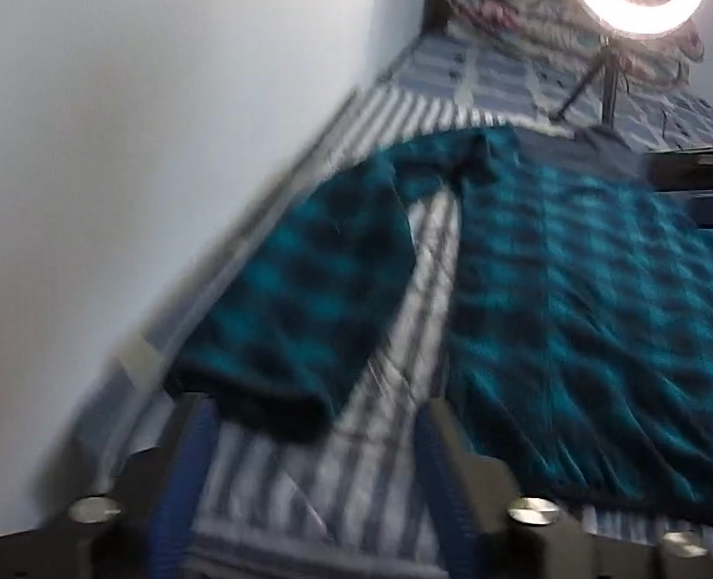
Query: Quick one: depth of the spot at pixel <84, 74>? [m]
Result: Roughly 0.234 m from the viewpoint.
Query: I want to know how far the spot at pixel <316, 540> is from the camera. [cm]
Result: 27.2 cm.
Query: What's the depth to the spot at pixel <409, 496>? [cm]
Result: 30.3 cm or so.
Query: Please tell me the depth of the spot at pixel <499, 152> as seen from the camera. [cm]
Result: 67.7 cm from the camera.
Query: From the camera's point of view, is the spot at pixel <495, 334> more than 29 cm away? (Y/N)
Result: Y
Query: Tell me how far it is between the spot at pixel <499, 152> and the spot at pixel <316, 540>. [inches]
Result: I'd say 22.0 in.
